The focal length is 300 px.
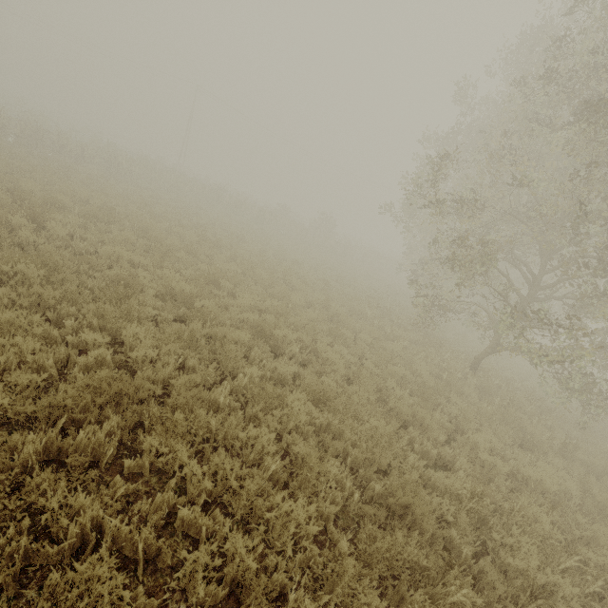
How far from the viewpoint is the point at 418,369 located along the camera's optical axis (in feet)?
31.3

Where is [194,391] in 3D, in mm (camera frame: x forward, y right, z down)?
(4977, -1796, 1439)

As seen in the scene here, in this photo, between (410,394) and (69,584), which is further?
(410,394)

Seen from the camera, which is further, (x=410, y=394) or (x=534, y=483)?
(x=410, y=394)

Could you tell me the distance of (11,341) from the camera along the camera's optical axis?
4.28m

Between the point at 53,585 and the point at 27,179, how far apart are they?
47.6 feet

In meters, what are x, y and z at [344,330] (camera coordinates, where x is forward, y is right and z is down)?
(9.96, 1.32, 0.86)

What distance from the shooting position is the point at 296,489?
427 centimetres

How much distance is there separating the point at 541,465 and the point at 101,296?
33.4 ft

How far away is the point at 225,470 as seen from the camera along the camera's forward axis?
3814 millimetres

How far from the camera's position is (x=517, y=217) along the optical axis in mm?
10156

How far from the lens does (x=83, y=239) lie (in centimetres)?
938

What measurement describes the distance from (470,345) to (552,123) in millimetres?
11571

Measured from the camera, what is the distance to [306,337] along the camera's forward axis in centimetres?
842

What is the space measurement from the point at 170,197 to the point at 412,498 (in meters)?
22.9

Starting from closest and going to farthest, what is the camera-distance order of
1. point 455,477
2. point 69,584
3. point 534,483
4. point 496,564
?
point 69,584, point 496,564, point 455,477, point 534,483

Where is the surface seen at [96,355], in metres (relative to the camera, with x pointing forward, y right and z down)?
(4.91, -3.36, 0.84)

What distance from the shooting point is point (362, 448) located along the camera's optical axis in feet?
17.5

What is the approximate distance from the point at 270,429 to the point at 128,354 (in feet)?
8.92

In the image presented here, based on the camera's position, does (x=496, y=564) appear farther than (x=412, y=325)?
No

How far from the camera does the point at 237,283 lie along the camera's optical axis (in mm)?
10508

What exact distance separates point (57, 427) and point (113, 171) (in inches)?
925

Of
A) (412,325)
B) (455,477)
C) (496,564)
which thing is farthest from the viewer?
(412,325)
